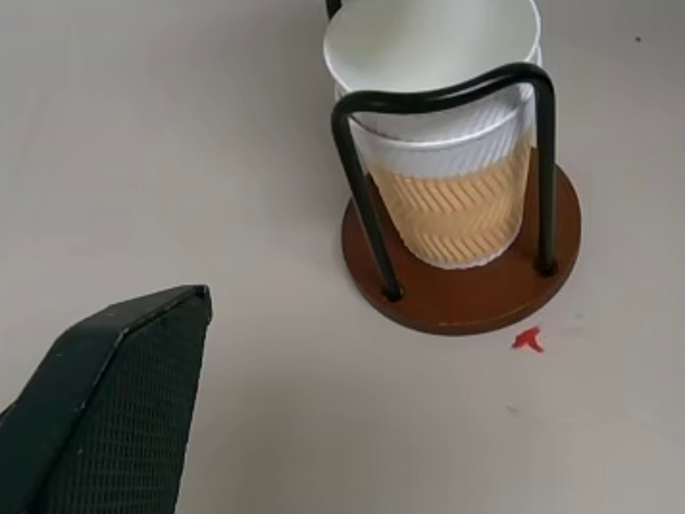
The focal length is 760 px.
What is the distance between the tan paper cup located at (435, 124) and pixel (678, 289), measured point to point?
It comes to 12.6 cm.
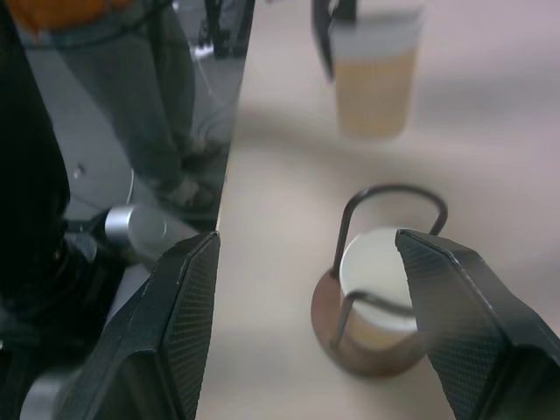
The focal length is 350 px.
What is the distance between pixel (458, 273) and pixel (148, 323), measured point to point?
It comes to 6.2 cm.
